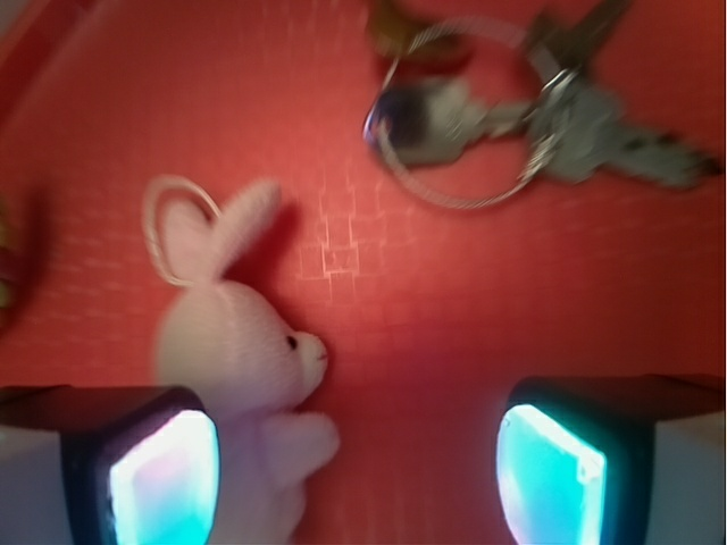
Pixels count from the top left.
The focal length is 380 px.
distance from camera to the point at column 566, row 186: 4.0in
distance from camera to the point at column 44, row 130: 4.9in
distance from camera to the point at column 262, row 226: 4.0in
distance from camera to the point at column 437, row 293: 4.1in
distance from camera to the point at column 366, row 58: 4.3in
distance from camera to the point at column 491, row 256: 4.1in
